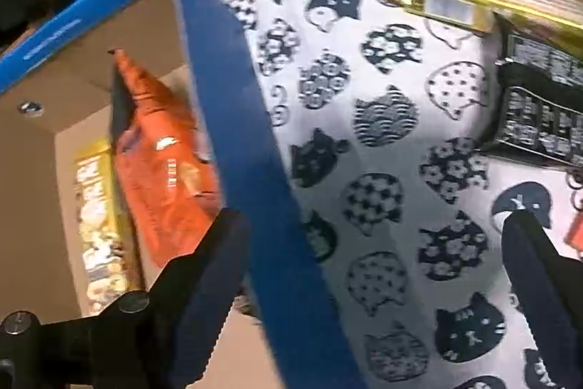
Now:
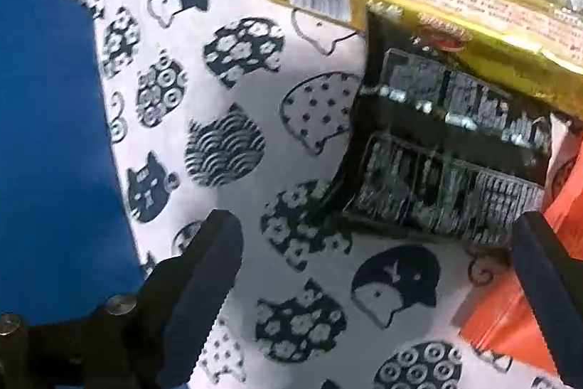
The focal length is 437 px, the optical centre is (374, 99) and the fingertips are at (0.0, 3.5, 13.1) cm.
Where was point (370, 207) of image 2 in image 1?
[513, 134]
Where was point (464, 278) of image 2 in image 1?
[569, 205]
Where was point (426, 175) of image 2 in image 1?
[546, 115]
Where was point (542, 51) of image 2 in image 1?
out of view
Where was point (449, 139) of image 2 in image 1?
[556, 93]
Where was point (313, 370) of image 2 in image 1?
[464, 284]
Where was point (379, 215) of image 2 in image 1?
[519, 139]
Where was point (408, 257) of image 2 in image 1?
[528, 191]
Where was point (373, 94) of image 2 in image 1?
[506, 63]
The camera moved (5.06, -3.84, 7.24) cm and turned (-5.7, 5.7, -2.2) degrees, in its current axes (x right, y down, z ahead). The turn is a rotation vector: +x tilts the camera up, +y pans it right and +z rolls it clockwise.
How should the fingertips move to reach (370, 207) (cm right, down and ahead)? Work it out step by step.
Match in image 1: (513, 134)
Lens distortion: small
With the camera's turn undone = (513, 134) rotated by (5.7, -5.7, 2.2) degrees = (465, 94)
Parallax in y = 94 - 207 = -113 px
Pixels from centre = 94 - 99 = -5 px
Depth = (focal length * move down - pixels from centre * move ahead) / parallax = (437 * (-3.84) - (-5) * 7.24) / (-113) = (-1678.08 - (-36.2)) / (-113) = -1641.88 / (-113) = 14.5 cm
Right of the camera = (x - centre x) * depth / focal length = (370 - 374) * 14.5 / 437 = -0.1 cm
Down from the camera = (y - centre y) * depth / focal length = (207 - 99) * 14.5 / 437 = 3.6 cm
Offset = (right, down, depth) - fingertips = (-0.1, 3.6, 14.5) - (0.0, 3.5, 13.1) = (-0.1, 0.1, 1.4) cm
Is that point where the fingertips would close? maybe
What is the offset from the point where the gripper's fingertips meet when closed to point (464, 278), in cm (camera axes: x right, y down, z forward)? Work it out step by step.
Match in image 1: (569, 205)
Lens distortion: large, but it has little effect on this depth
With the camera's turn undone = (569, 205) rotated by (5.7, -5.7, 2.2) degrees = (513, 163)
Parallax in y = 163 - 278 = -115 px
Pixels from centre = 163 - 99 = 64 px
Depth = (focal length * move down - pixels from centre * move ahead) / parallax = (437 * (-3.84) - 64 * 7.24) / (-115) = (-1678.08 - 463.36) / (-115) = -2141.44 / (-115) = 18.6 cm
Right of the camera ≈ 4.2 cm
Down from the camera ≈ 8.2 cm
Offset = (right, down, depth) - fingertips = (4.2, 8.2, 18.6) - (0.0, 3.5, 13.1) = (4.2, 4.7, 5.5) cm
Is that point where the fingertips would close? no
